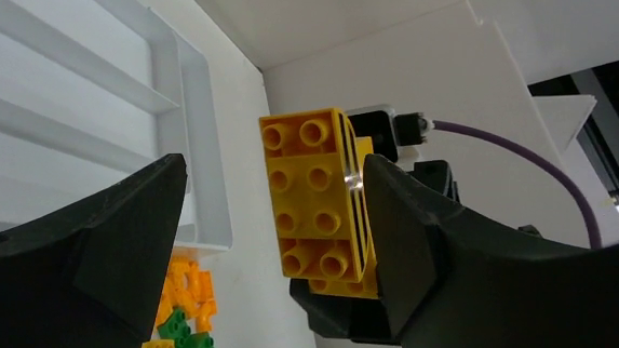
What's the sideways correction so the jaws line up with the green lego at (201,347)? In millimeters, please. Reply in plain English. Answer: The arm's lateral step to align the jaws with the green lego at (201,347) is 84 millimeters left.
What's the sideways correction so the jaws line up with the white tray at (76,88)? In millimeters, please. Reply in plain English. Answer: The arm's lateral step to align the jaws with the white tray at (76,88) is 188 millimeters left.
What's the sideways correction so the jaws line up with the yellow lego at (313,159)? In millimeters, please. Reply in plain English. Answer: The arm's lateral step to align the jaws with the yellow lego at (313,159) is 12 millimeters right.
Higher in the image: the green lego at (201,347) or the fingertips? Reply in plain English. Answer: In the image, the fingertips appear higher than the green lego at (201,347).
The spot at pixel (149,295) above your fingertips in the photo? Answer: No.
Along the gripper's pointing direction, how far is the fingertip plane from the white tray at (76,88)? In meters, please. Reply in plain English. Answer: Moving straight along its axis, the tool tip reaches the level of the white tray at (76,88) after 0.173 meters.
